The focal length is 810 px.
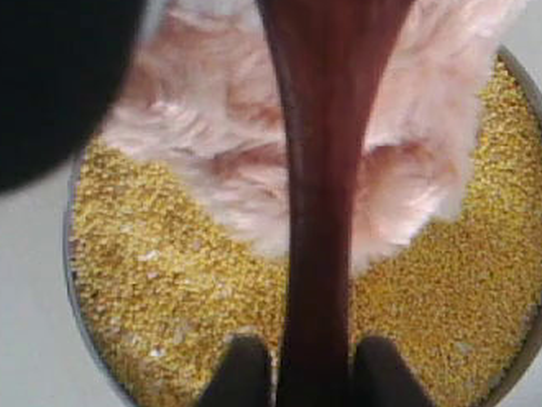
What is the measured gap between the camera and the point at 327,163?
0.338ft

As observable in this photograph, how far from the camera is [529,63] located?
0.306 metres

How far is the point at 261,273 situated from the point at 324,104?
15.2 centimetres

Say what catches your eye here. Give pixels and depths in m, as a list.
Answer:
- wooden spoon [330,77]: 0.102 m

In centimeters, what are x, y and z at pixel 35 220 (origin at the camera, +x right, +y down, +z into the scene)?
(-8.3, 0.6, 29.1)

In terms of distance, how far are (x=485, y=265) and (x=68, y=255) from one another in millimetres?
127

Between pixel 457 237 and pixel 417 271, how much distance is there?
0.66 inches

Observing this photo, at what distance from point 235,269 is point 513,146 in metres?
0.093

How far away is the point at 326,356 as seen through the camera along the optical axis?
0.340 feet

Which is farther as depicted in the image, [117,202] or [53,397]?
[53,397]

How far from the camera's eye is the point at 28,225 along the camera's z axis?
291 mm

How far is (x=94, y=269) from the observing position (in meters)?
0.234

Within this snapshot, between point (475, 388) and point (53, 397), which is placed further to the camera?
point (53, 397)

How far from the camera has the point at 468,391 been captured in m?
0.251

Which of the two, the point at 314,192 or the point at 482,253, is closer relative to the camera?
the point at 314,192

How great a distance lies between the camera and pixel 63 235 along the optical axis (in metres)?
0.229

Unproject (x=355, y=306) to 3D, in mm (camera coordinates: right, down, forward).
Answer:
(27, 33, 256)

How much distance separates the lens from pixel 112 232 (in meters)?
0.233
